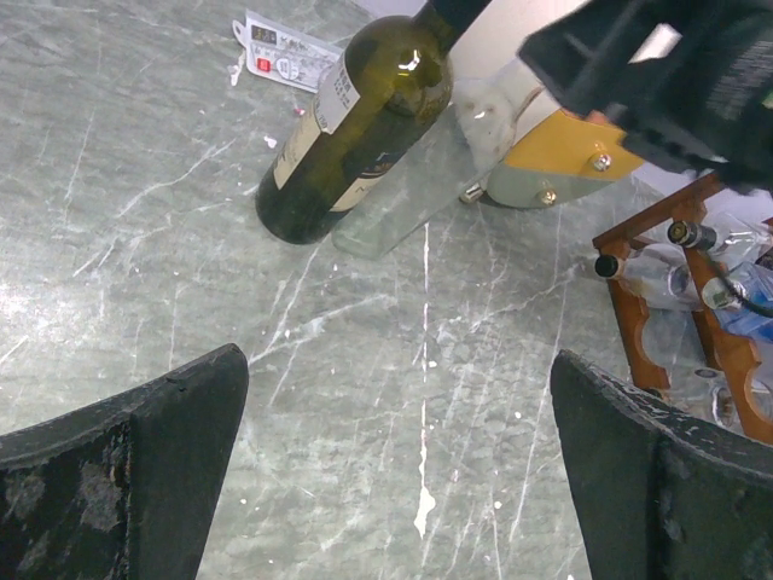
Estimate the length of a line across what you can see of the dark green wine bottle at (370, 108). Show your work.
Actual size ≈ 7.0 cm
Edge pixels: (326, 77), (416, 141)
Size in the image = √((416 − 326)² + (141 − 77)²) = 110 px
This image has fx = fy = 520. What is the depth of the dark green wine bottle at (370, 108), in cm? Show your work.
Distance from the camera = focal length × actual size / size in the image = 520 × 7.0 / 110 = 33.1 cm
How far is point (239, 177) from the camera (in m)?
0.46
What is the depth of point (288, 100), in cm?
52.4
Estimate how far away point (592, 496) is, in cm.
11.3
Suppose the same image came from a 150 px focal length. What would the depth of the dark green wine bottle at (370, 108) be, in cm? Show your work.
Distance from the camera = focal length × actual size / size in the image = 150 × 7.0 / 110 = 9.5 cm
